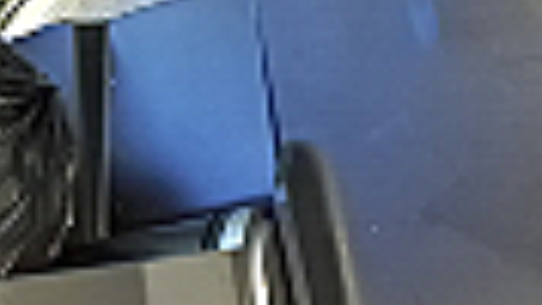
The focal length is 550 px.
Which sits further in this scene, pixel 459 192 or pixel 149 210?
pixel 149 210

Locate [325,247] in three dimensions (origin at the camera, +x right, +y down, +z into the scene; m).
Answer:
(0.039, 0.067, 0.393)

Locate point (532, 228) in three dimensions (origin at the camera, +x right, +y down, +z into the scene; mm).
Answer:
(176, 51, 369)

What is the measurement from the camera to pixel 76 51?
551 millimetres

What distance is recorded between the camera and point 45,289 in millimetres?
218

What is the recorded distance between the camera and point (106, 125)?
53.5 centimetres

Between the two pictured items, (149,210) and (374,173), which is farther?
(149,210)

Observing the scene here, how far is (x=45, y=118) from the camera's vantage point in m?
0.363

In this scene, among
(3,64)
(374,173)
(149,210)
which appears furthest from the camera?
(149,210)

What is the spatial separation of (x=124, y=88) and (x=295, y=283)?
0.857 ft

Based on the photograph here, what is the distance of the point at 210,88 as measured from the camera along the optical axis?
478mm

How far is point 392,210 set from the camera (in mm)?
393

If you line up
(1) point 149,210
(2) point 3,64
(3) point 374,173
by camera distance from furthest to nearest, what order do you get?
(1) point 149,210 → (3) point 374,173 → (2) point 3,64

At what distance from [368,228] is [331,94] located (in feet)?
0.355

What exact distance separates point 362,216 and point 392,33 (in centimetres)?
14.5

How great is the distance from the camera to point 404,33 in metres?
0.424

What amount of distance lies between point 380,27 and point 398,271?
0.188 m

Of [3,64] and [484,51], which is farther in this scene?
[484,51]

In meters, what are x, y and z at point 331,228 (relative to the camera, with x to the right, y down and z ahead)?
(0.044, 0.055, 0.397)

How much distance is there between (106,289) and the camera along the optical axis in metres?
0.239

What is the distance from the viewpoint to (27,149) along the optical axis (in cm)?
34.5

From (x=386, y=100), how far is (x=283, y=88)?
8.4 centimetres
